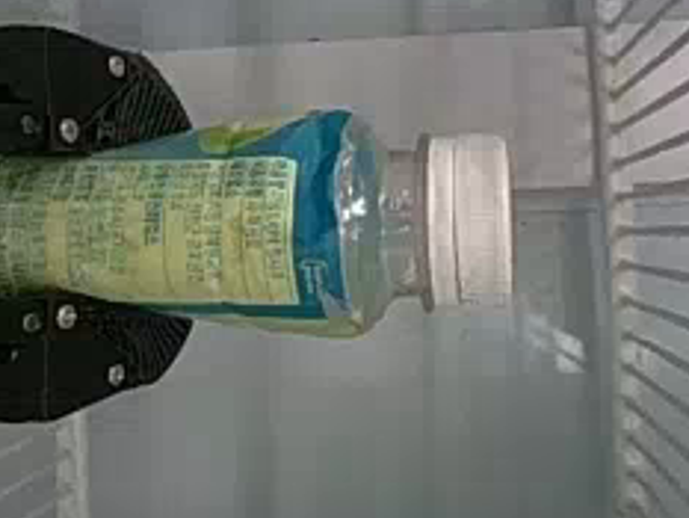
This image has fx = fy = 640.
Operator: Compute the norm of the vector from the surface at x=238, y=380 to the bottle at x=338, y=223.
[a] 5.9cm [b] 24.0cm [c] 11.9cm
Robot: [b] 24.0cm
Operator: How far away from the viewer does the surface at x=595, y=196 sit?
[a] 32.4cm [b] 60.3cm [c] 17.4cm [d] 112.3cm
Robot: [a] 32.4cm
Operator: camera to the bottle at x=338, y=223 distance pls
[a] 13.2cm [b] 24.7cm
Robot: [a] 13.2cm
